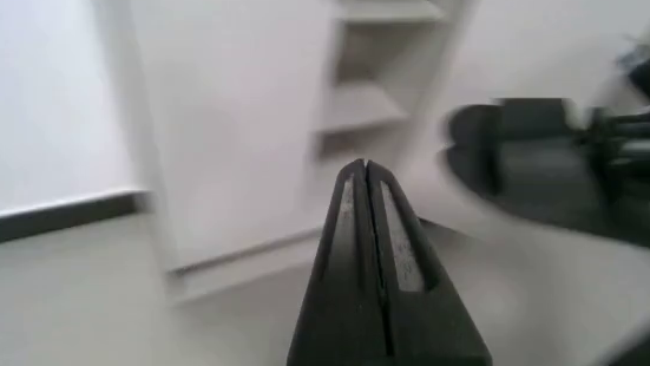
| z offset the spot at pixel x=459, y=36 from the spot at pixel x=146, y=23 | 186 millimetres |
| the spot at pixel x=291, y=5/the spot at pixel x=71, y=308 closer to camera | the spot at pixel x=291, y=5 |
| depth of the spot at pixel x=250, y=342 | 653 millimetres |
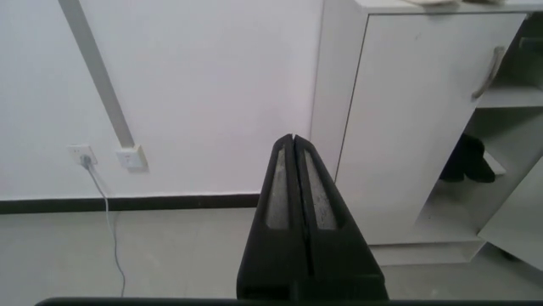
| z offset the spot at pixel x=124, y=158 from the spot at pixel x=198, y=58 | 120 millimetres |
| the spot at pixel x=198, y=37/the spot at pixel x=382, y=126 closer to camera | the spot at pixel x=382, y=126 |
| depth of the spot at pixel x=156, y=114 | 645 millimetres |
